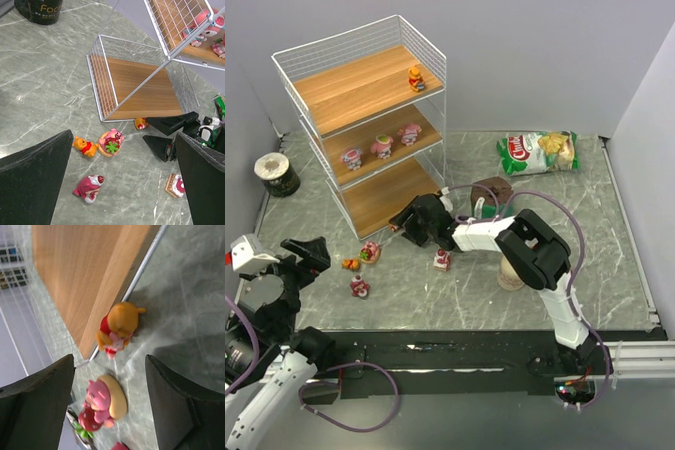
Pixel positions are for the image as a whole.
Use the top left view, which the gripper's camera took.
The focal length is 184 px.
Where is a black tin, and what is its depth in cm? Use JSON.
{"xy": [40, 9], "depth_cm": 41.9}
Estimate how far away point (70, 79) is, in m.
0.443
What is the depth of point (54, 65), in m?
0.434
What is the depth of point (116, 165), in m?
0.418
